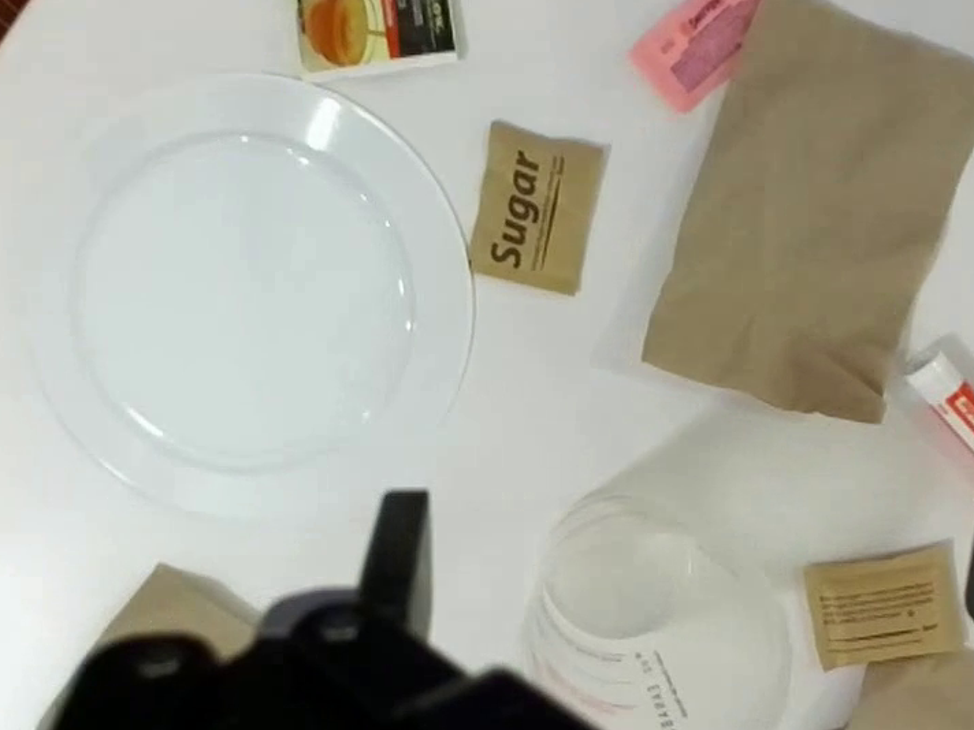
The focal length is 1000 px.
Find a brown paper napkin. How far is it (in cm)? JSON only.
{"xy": [858, 103], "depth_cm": 41.8}
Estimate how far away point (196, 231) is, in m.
0.42
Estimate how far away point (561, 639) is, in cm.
44.6
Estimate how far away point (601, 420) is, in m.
0.43
